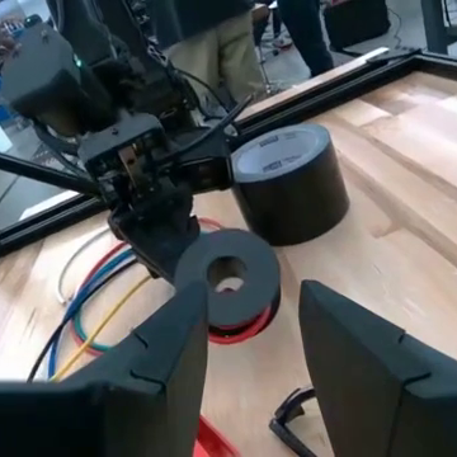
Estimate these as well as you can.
With depth measured from the camera, does `depth(the grey tape roll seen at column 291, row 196) < depth(the black clamp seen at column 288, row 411)` hold?

no

A scanner reads this picture one horizontal line at a time, beginning with the bottom line. Which of the black clamp or the grey tape roll does it reach first?

the black clamp

Measuring distance in pixels from the image's bottom edge, which of the black clamp or the grey tape roll is farther?

the grey tape roll

Sorting objects by depth in ascending order, with depth measured from the camera, which comes first, the grey tape roll or the black clamp?

the black clamp

